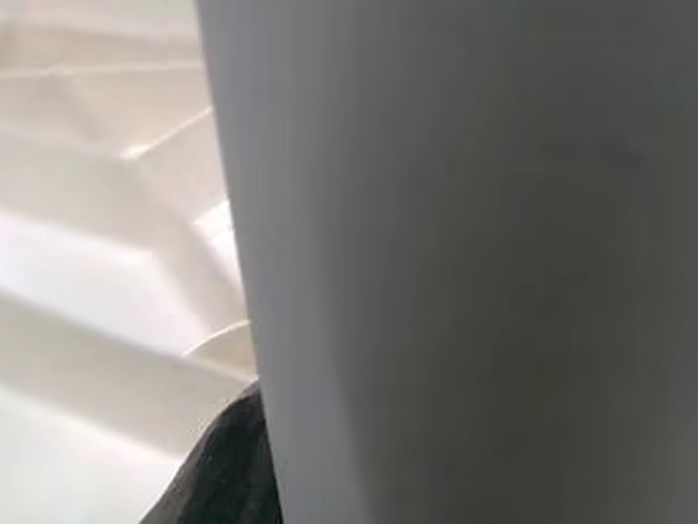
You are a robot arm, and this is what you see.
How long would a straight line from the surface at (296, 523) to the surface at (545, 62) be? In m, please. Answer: About 0.039 m.
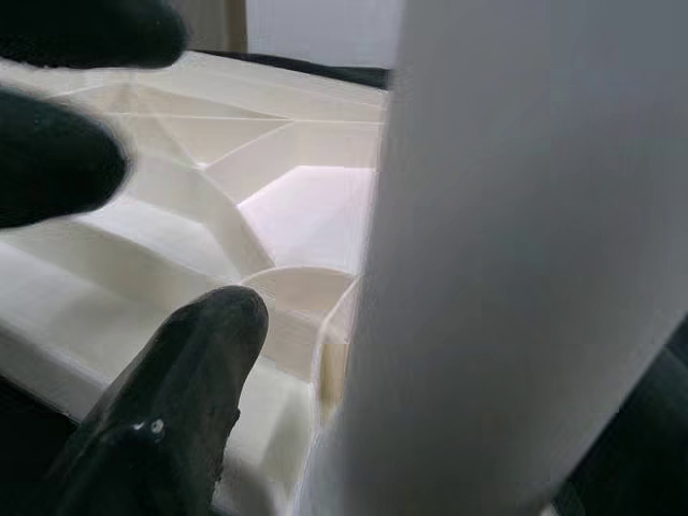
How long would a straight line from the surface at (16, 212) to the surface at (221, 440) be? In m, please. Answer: About 0.058 m.
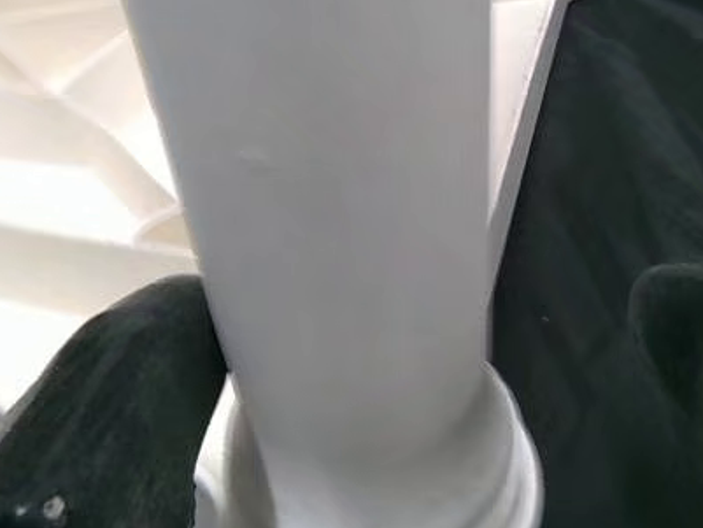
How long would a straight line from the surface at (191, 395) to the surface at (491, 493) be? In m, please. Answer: About 0.041 m.
